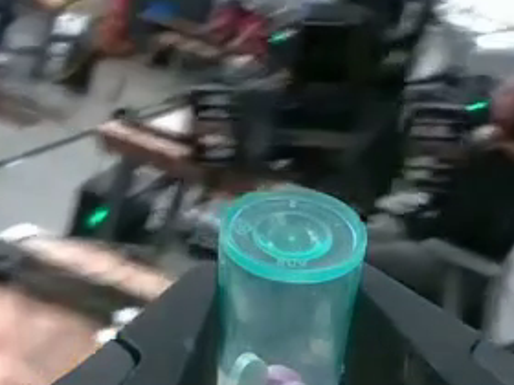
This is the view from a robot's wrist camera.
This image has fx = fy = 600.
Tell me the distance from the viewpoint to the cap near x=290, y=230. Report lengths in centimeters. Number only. 10
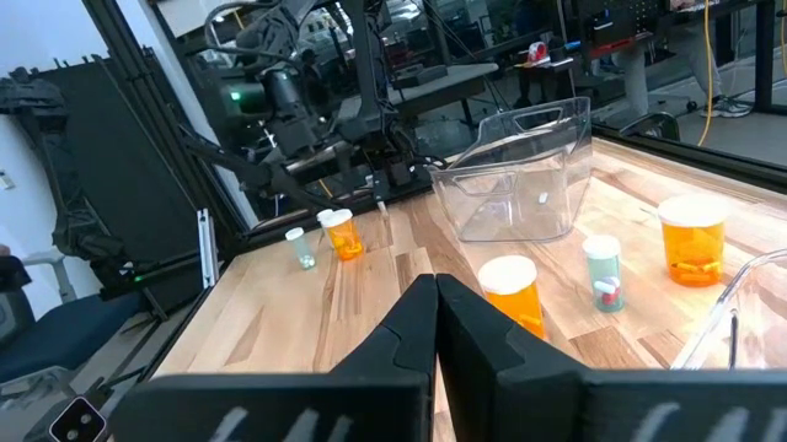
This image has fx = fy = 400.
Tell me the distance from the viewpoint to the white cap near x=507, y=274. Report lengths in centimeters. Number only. 32
